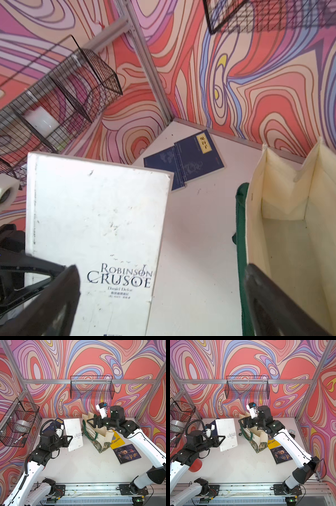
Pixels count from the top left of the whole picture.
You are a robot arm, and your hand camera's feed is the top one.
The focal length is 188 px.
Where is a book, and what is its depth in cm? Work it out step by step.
Location: (95, 233)
Edge pixels: (26, 239), (158, 259)
Span in the image = sqrt((158 - 26)^2 + (259 - 239)^2) = 134 px
True span: about 15.5 cm
Depth = focal length * true span / span in the image = 188 * 15.5 / 134 = 21.7 cm
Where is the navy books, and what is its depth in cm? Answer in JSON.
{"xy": [191, 157], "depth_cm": 64.6}
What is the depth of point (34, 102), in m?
0.498
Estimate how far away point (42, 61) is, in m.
0.493
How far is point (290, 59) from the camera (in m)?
0.401
